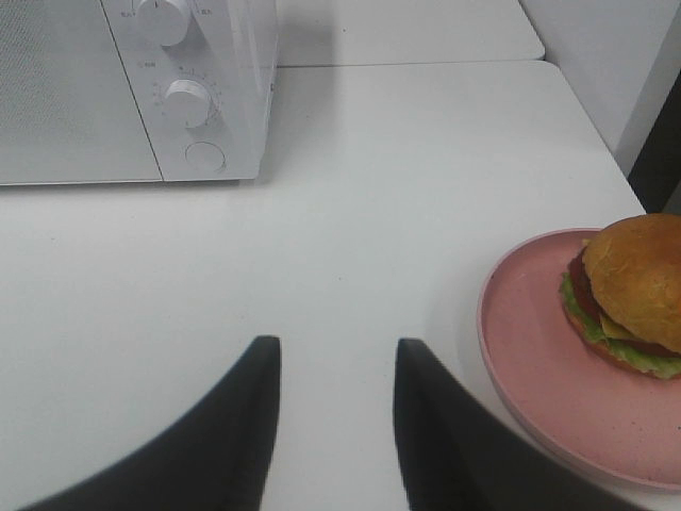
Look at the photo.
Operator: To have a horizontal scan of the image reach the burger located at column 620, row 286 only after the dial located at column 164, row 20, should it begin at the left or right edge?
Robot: left
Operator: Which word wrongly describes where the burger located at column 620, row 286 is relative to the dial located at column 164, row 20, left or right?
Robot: left
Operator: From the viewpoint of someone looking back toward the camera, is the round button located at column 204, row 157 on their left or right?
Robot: right
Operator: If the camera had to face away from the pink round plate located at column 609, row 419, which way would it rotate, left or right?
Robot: left
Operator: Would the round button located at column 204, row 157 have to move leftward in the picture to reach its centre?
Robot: no
